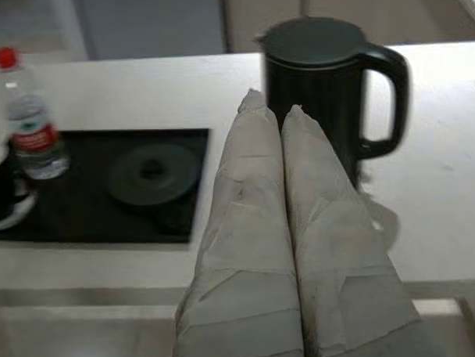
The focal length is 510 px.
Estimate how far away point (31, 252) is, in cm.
68.3
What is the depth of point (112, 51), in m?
2.224
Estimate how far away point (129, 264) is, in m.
0.656
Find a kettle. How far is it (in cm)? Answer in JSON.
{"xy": [323, 85], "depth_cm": 57.9}
